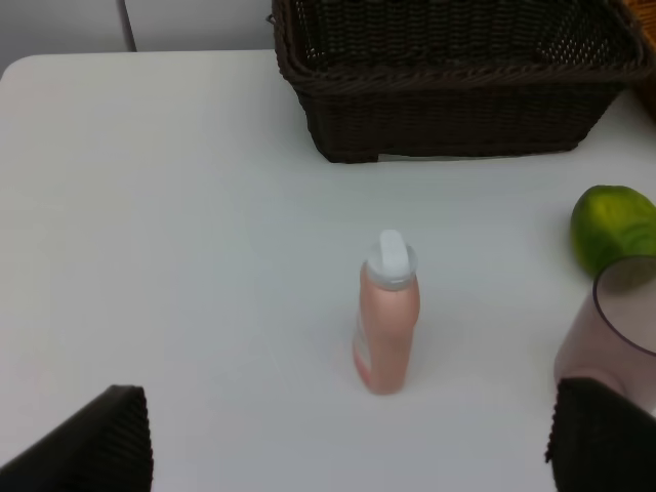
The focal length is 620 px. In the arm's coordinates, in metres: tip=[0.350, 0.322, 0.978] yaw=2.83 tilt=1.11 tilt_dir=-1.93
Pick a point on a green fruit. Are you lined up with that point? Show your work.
Green fruit: pixel (613, 219)
Where the gripper would land if it went straight down: below the picture
Offset right in the picture ≈ 0.212 m
Offset up in the picture ≈ 0.239 m
Picture right, in the arm's axes = (cos(yaw), sin(yaw)) = (cos(2.83), sin(2.83)) = (-0.952, 0.307)
Picture up, in the arm's axes = (-sin(yaw), cos(yaw)) = (-0.307, -0.952)
Move = offset right × picture right + offset up × picture up = 0.212 × (-0.952, 0.307) + 0.239 × (-0.307, -0.952) = (-0.275, -0.162) m
Goal = tip + move = (0.350, 0.322) + (-0.275, -0.162) = (0.075, 0.160) m
Length of the move = √((-0.275)² + (-0.162)²) = 0.319 m
Lined up (within 0.02 m)? 0.319 ≥ 0.02, so no
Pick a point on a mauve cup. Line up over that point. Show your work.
Mauve cup: pixel (609, 345)
Where the gripper would land if it went straight down: below the picture
Offset right in the picture ≈ 0.160 m
Offset up in the picture ≈ 0.119 m
Picture right, in the arm's axes = (cos(yaw), sin(yaw)) = (cos(2.83), sin(2.83)) = (-0.952, 0.307)
Picture up, in the arm's axes = (-sin(yaw), cos(yaw)) = (-0.307, -0.952)
Move = offset right × picture right + offset up × picture up = 0.160 × (-0.952, 0.307) + 0.119 × (-0.307, -0.952) = (-0.189, -0.064) m
Goal = tip + move = (0.350, 0.322) + (-0.189, -0.064) = (0.161, 0.258) m
Length of the move = √((-0.189)² + (-0.064)²) = 0.200 m
Lined up already (within 0.02 m)? 0.200 ≥ 0.02, so no
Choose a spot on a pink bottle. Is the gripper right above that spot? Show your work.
Pink bottle: pixel (387, 317)
Where the gripper would land if it went straight down: below the picture
Offset right in the picture ≈ 0.044 m
Offset up in the picture ≈ 0.135 m
Picture right, in the arm's axes = (cos(yaw), sin(yaw)) = (cos(2.83), sin(2.83)) = (-0.952, 0.307)
Picture up, in the arm's axes = (-sin(yaw), cos(yaw)) = (-0.307, -0.952)
Move = offset right × picture right + offset up × picture up = 0.044 × (-0.952, 0.307) + 0.135 × (-0.307, -0.952) = (-0.083, -0.115) m
Goal = tip + move = (0.350, 0.322) + (-0.083, -0.115) = (0.267, 0.207) m
Length of the move = √((-0.083)² + (-0.115)²) = 0.142 m
Lined up (within 0.02 m)? 0.142 ≥ 0.02, so no
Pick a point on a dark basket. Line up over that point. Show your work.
Dark basket: pixel (402, 77)
Where the gripper would land if it went straight down: below the picture
Offset right in the picture ≈ 0.063 m
Offset up in the picture ≈ 0.329 m
Picture right, in the arm's axes = (cos(yaw), sin(yaw)) = (cos(2.83), sin(2.83)) = (-0.952, 0.307)
Picture up, in the arm's axes = (-sin(yaw), cos(yaw)) = (-0.307, -0.952)
Move = offset right × picture right + offset up × picture up = 0.063 × (-0.952, 0.307) + 0.329 × (-0.307, -0.952) = (-0.161, -0.294) m
Goal = tip + move = (0.350, 0.322) + (-0.161, -0.294) = (0.189, 0.028) m
Length of the move = √((-0.161)² + (-0.294)²) = 0.335 m
Lined up already (within 0.02 m)? 0.335 ≥ 0.02, so no
